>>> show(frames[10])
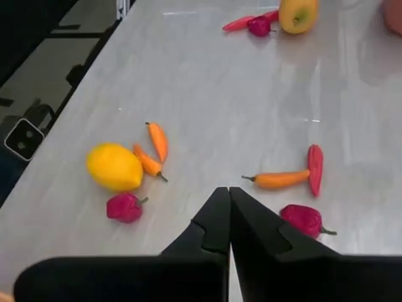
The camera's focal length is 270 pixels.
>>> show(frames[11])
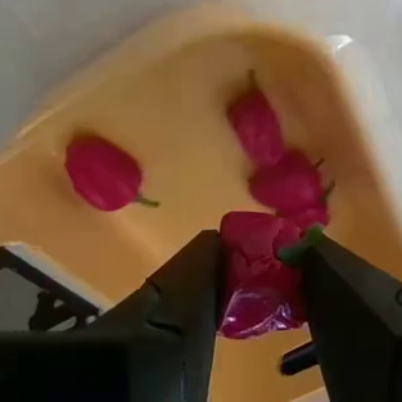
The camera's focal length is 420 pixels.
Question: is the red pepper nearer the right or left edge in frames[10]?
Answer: Right

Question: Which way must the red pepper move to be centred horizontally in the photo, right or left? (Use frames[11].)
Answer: Right

